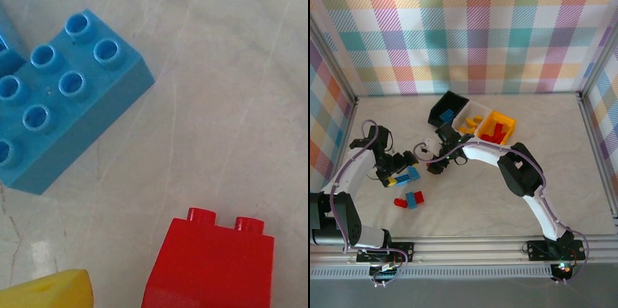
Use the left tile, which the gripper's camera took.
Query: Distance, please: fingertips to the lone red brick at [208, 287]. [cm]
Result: 0.7 cm.
